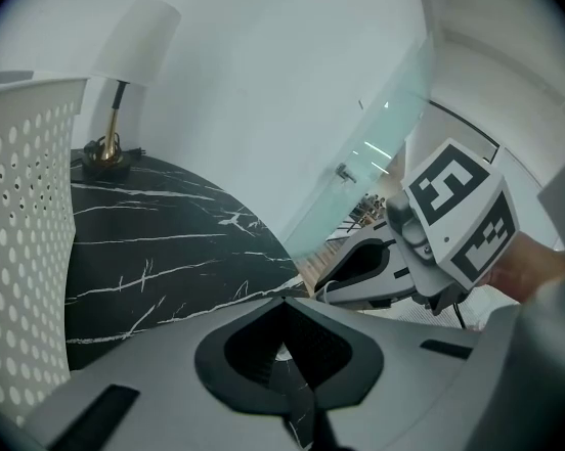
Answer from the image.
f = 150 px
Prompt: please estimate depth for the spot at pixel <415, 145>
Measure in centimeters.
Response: 195.6 cm

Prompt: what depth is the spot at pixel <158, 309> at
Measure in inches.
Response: 6.0 in

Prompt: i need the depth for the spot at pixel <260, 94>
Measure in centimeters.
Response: 44.0 cm

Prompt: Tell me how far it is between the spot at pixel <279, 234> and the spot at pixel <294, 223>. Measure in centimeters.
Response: 13.1 cm

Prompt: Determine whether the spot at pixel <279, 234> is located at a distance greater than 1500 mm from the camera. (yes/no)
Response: No

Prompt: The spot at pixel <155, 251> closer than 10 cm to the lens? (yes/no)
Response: No

